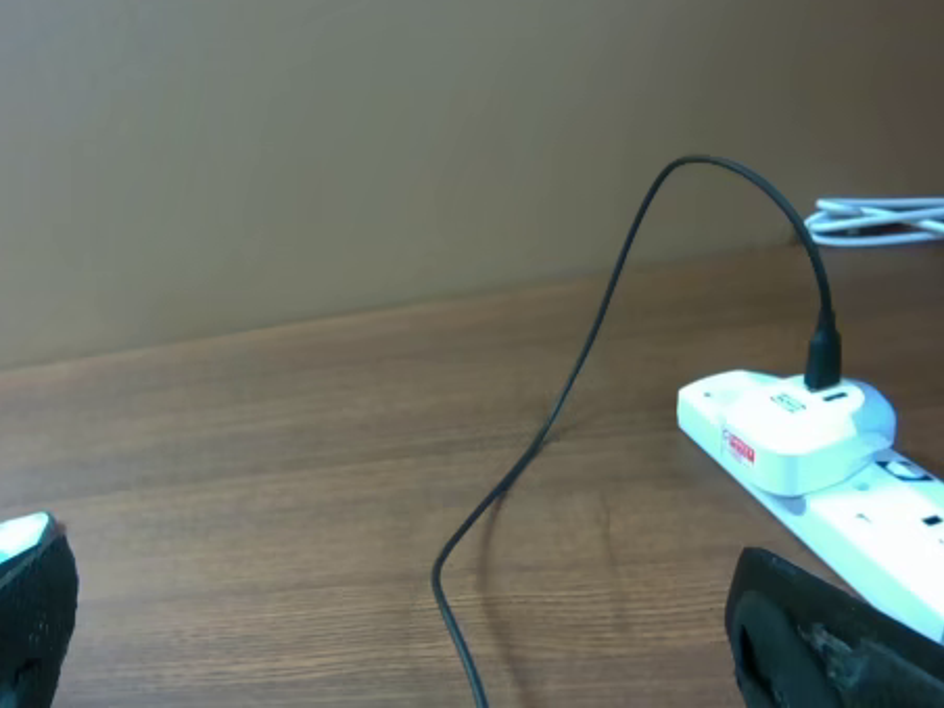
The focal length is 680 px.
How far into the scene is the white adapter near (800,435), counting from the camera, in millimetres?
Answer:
It's 291 mm away.
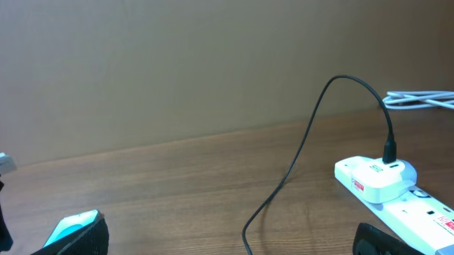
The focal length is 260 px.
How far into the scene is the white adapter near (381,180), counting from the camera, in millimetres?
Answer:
It's 291 mm away.
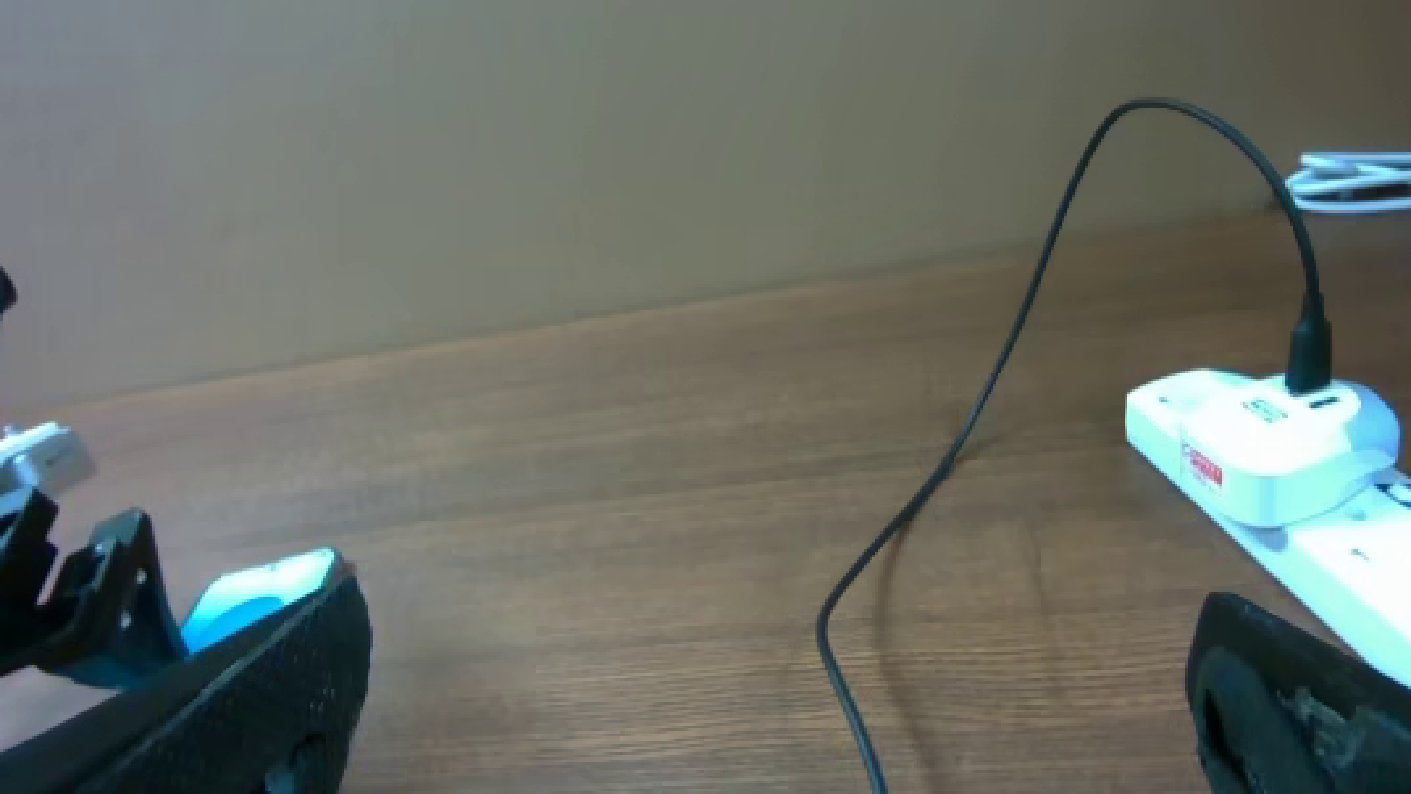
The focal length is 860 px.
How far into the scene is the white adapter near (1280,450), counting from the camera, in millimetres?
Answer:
It's 291 mm away.
